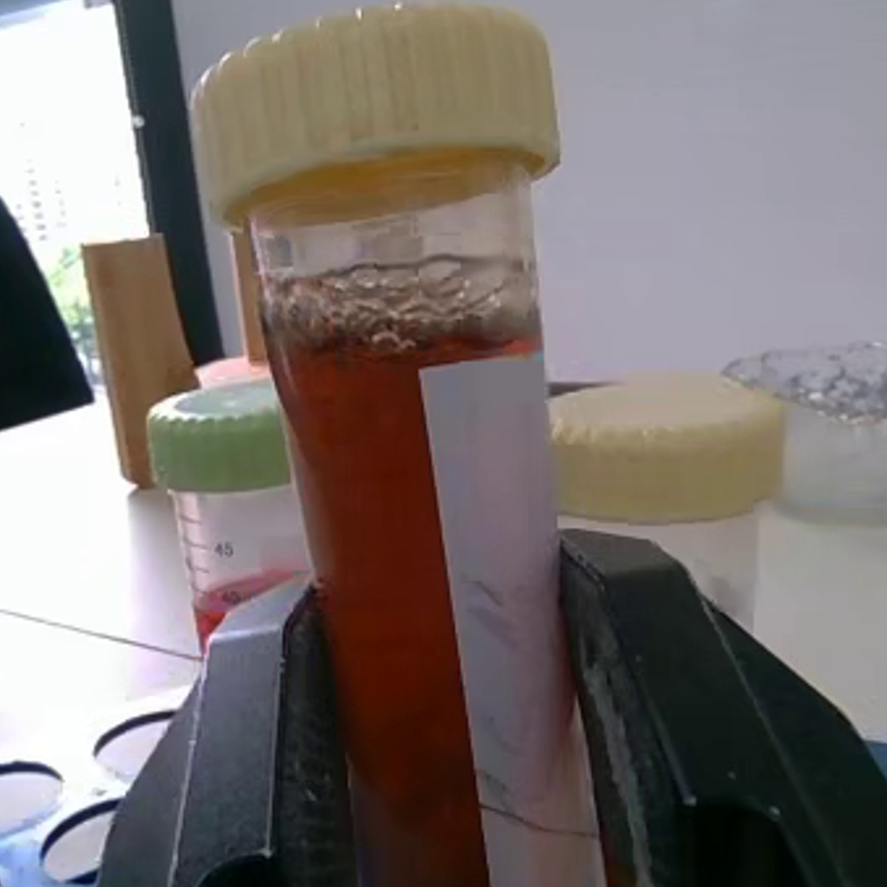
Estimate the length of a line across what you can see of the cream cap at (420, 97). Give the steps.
True size ≈ 2.9 cm
Edge pixels: (195, 133), (549, 77)
Size in the image = √((549 - 195)² + (133 - 77)²) = 358 px
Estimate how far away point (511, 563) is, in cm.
8.6
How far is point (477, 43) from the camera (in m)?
0.08
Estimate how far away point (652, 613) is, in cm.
7.8
